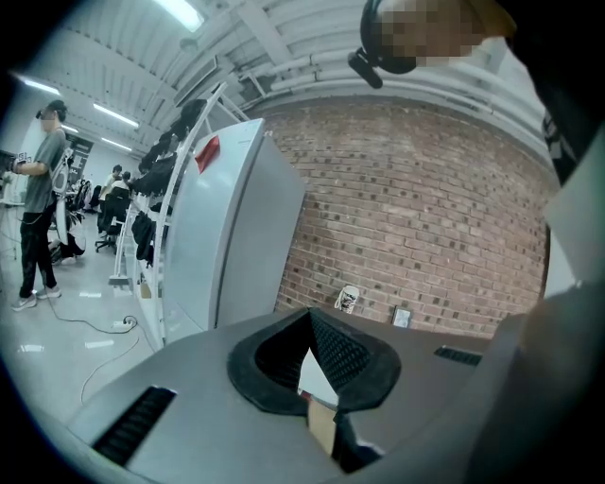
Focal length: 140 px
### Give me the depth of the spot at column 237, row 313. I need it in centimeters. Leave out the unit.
57.8

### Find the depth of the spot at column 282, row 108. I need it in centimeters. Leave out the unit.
120.1

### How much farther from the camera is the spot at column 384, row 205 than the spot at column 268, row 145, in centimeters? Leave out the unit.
28.2

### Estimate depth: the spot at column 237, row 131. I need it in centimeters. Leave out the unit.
44.5

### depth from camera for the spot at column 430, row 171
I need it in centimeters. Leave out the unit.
68.3

